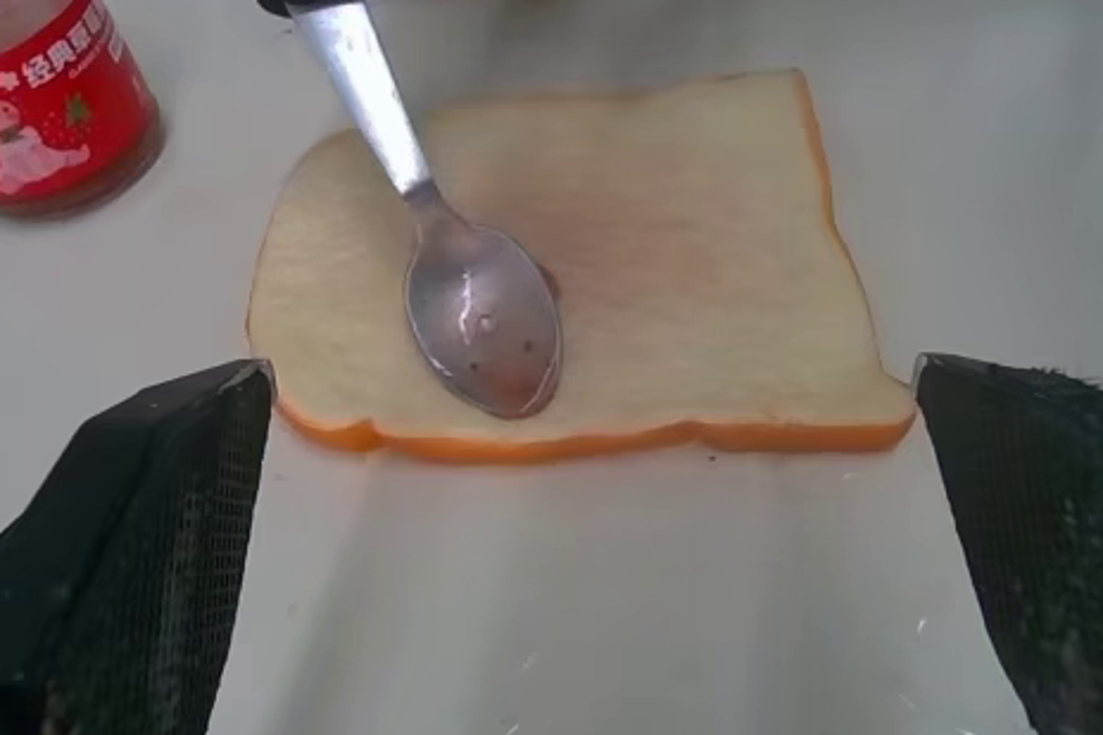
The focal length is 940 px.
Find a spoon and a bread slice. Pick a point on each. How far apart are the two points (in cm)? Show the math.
Spoon: at (483, 312), depth ≈ 19.4 cm
Bread slice: at (673, 210), depth ≈ 21.5 cm
Difference in the image plane ≈ 4.9 cm
Depth difference = 21.5 - 19.4 = 2.1 cm
Distance = √(difference in the image plane² + depth difference²) = √(4.9² + 2.1²) = 5.3 cm
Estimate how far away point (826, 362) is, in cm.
18.3
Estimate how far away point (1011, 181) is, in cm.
21.7
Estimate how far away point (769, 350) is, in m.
0.187
